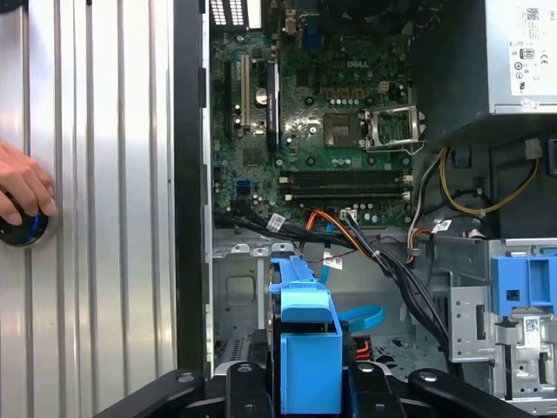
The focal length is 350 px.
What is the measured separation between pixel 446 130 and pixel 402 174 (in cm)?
7.4

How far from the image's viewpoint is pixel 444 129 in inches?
14.20

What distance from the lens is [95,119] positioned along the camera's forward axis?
0.436 m

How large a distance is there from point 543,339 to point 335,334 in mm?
260

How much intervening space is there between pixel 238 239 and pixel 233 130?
0.434ft

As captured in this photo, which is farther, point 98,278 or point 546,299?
point 98,278

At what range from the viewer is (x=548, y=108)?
0.941 ft

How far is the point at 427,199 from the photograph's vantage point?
0.432m

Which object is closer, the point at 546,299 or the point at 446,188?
the point at 546,299

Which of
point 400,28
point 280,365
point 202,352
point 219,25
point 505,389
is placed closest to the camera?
point 280,365

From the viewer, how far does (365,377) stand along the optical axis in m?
0.109

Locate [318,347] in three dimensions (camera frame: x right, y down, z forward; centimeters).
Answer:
(1.4, 4.5, 11.6)

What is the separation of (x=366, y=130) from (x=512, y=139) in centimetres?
15.7

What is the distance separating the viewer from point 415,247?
40.6cm

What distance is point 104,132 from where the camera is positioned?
43.5 centimetres

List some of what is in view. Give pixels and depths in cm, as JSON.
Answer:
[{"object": "knob", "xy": [19, 228], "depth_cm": 38.4}]

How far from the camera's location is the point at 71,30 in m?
0.439

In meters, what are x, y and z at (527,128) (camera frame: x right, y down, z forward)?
(0.243, -0.082, 0.330)
